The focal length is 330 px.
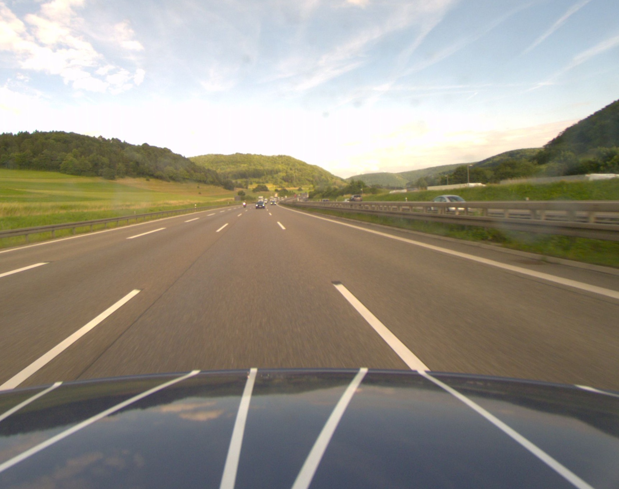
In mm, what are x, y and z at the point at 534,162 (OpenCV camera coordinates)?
(53676, -20651, 88612)

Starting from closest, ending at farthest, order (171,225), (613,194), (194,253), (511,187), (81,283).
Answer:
(81,283), (194,253), (171,225), (613,194), (511,187)

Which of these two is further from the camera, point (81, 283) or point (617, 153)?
point (617, 153)

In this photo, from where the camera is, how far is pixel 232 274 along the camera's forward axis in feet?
23.9

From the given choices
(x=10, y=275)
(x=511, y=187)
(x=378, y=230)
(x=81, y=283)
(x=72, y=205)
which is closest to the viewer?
(x=81, y=283)

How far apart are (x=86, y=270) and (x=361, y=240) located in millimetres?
9449

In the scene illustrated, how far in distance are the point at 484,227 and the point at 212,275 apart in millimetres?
7979

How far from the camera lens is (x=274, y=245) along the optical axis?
1215 cm

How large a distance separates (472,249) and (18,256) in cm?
1502

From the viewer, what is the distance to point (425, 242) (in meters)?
12.5

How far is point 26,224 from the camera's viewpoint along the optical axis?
20.7 meters

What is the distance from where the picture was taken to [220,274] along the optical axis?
7.33 m

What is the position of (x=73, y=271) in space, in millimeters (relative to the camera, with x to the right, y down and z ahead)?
(-6119, 746, 7633)

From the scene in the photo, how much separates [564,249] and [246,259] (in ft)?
24.8

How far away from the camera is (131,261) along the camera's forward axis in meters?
8.90

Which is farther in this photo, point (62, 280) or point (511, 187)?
point (511, 187)

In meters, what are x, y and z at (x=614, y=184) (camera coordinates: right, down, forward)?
(24.20, -5.13, 30.78)

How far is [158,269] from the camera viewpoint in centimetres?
790

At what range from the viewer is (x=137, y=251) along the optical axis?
10.7 m

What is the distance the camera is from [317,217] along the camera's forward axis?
28.8 m

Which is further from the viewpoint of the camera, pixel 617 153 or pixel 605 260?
pixel 617 153

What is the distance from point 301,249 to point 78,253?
8.03m

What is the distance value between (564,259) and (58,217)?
32.0m
